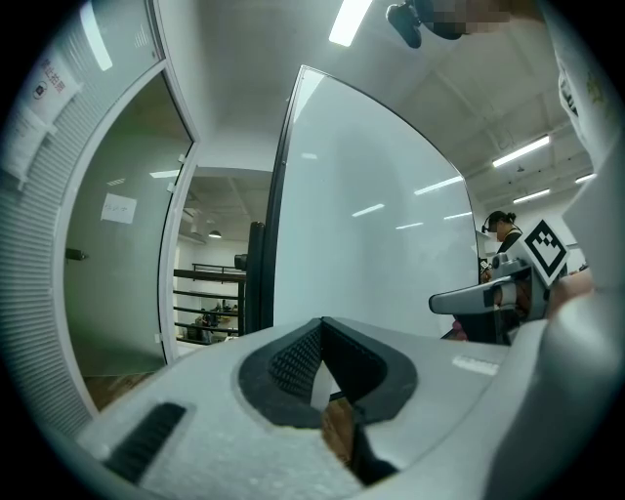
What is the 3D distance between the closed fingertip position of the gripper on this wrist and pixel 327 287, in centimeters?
12.7

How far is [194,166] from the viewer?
1.239 m

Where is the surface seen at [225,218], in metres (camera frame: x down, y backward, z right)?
(-0.967, -4.111, -2.812)

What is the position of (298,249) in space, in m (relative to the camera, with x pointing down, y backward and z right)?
(0.000, -0.224, -0.026)

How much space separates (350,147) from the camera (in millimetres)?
290

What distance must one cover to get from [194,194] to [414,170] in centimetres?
490.6

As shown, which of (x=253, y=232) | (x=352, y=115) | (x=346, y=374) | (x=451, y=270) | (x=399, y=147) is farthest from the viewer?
(x=451, y=270)

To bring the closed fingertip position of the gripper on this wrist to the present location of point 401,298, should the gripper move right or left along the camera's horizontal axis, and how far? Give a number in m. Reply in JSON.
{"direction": "right", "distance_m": 0.192}

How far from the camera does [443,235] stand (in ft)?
1.403

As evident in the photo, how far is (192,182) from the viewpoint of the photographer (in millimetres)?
2879

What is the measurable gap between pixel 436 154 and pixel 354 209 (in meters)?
0.683

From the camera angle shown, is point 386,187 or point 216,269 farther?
point 216,269

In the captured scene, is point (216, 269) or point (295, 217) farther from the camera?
point (216, 269)

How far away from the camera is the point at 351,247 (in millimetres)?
261

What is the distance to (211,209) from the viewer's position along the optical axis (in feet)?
12.194

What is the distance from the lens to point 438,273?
0.388 meters

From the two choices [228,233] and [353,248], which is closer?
[353,248]

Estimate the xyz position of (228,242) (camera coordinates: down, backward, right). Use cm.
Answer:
(-21.8, -441.4, -287.1)

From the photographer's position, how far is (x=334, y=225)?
0.252 m

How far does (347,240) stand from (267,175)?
1.677 m

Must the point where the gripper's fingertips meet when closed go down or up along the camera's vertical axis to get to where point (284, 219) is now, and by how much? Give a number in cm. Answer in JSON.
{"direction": "up", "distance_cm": 10.0}

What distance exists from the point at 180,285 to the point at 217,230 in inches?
79.23

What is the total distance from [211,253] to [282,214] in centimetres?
527.7

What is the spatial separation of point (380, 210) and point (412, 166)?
0.272m

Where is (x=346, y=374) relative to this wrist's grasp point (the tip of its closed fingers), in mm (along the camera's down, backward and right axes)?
(28, 33, 12)

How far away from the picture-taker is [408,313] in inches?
12.27

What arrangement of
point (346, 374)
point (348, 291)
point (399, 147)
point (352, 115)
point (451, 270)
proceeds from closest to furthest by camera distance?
point (346, 374)
point (348, 291)
point (352, 115)
point (399, 147)
point (451, 270)
